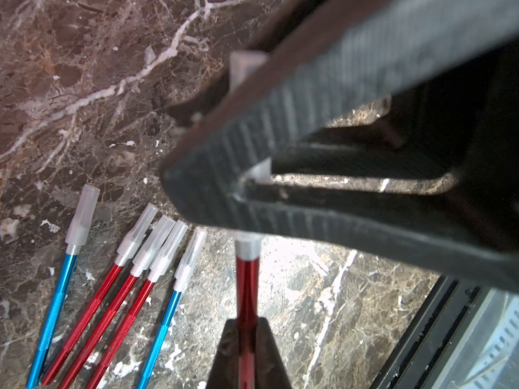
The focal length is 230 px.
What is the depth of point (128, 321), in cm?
17.7
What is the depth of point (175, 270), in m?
0.191
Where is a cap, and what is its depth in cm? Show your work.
Pixel: (132, 240)
Edges: (118, 265), (153, 205)
Span in the image = √((153 − 118)² + (265 − 205)²) = 69 px
Physical span ≈ 4.9 cm
Distance = focal length × physical span ÷ span in the image = 230 × 4.9 ÷ 69 = 16.3 cm
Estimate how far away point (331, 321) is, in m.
0.220
